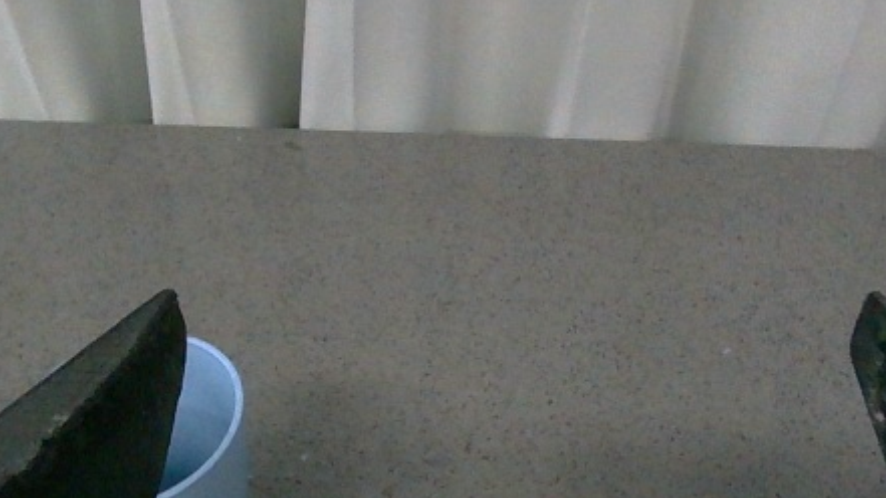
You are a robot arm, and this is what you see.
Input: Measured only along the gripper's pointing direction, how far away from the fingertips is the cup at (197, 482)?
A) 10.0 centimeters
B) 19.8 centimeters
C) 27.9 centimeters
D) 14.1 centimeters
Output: A) 10.0 centimeters
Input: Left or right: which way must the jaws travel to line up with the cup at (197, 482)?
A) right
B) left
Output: B) left
